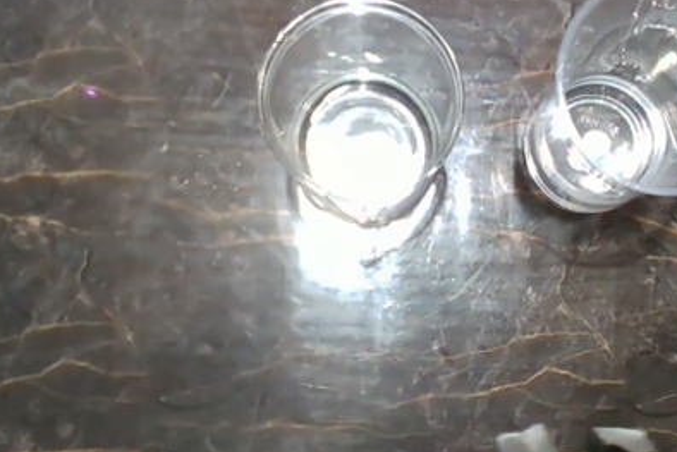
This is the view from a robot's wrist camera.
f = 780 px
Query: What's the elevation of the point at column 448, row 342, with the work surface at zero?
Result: 0.000 m
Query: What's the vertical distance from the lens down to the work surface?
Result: 0.426 m
